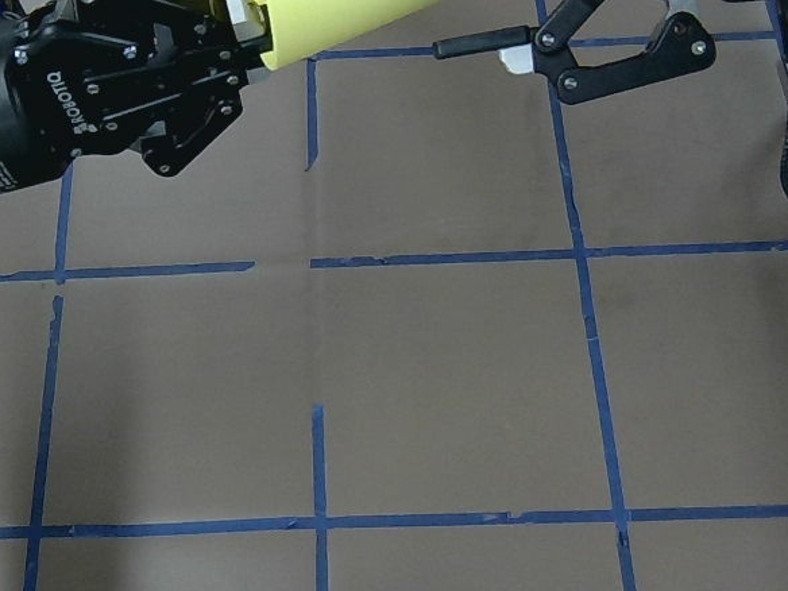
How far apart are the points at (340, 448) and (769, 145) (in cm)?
51.0
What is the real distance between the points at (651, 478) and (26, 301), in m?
0.577
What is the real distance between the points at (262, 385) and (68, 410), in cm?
17.4
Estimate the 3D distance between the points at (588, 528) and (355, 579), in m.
0.195
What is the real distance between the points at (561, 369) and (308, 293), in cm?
23.6
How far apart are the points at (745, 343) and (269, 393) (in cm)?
42.2
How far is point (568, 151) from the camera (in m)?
0.917
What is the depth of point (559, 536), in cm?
77.1
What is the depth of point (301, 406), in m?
0.828
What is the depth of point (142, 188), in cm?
93.0
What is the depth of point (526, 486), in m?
0.791
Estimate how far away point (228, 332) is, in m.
0.862
